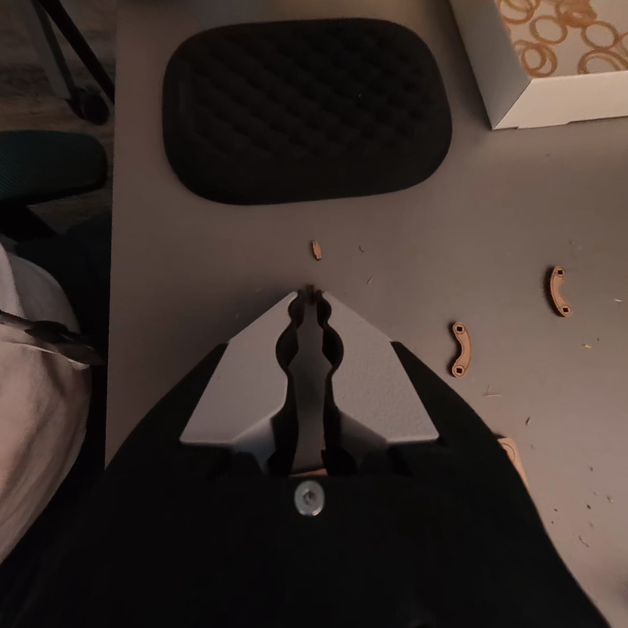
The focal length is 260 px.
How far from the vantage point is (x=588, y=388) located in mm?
150

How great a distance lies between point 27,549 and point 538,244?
448mm

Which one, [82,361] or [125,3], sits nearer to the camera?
[82,361]

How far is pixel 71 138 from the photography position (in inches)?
11.59

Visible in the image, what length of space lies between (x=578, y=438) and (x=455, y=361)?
7.7 centimetres

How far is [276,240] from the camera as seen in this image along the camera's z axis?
0.163 metres

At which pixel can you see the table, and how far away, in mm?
[408, 237], 167 mm

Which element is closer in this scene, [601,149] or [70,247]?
[601,149]

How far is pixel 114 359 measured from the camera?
14.6 cm

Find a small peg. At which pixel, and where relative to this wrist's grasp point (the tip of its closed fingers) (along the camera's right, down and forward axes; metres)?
[316, 250], offset (0.003, -0.025, 0.006)

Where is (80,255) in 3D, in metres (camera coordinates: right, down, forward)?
(-0.257, -0.064, 0.291)

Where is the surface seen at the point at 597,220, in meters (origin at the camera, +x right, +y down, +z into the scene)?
(0.186, -0.061, 0.173)

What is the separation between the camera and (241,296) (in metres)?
0.155

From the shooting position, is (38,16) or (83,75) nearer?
(38,16)

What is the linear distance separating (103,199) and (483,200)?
48.27 inches

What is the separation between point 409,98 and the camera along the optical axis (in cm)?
16.7

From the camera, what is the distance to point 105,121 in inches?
40.77

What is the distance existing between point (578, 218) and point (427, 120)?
0.389ft

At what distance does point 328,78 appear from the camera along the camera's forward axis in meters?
0.166
